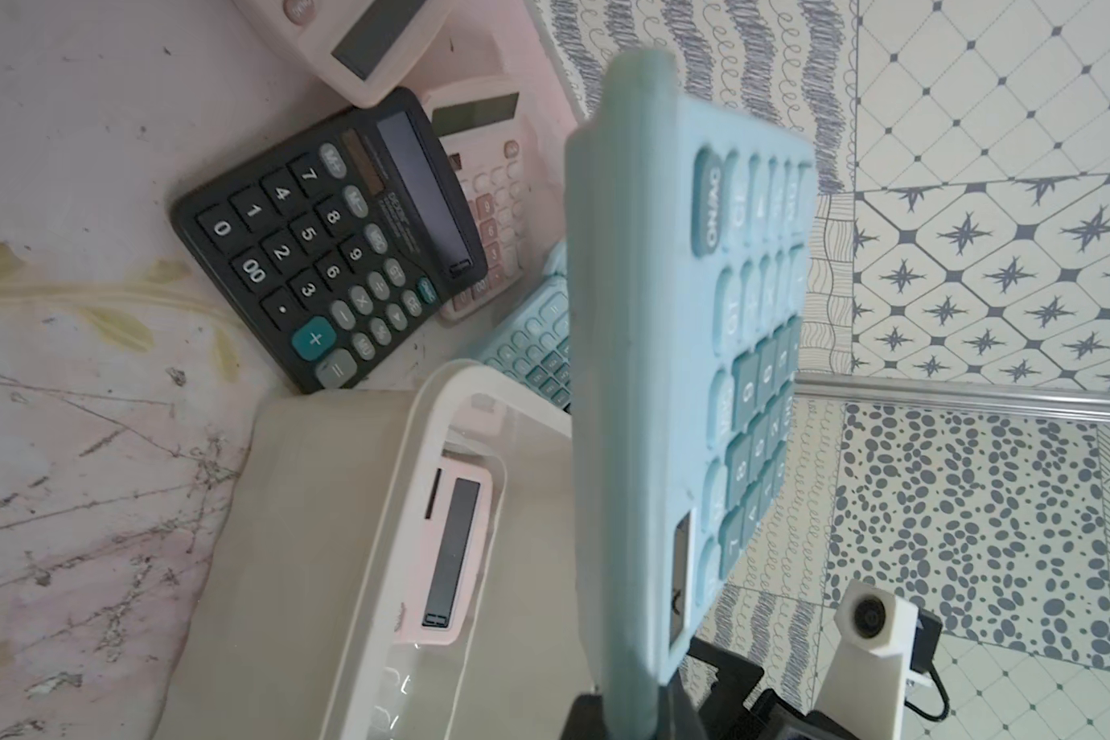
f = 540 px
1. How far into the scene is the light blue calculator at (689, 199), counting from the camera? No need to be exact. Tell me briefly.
The light blue calculator at (689, 199) sits about 7 centimetres away.
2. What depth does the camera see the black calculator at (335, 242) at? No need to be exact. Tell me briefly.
The camera is 30 centimetres from the black calculator at (335, 242).
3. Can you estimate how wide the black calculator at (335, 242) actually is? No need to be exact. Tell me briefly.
About 15 centimetres, judging by the image.
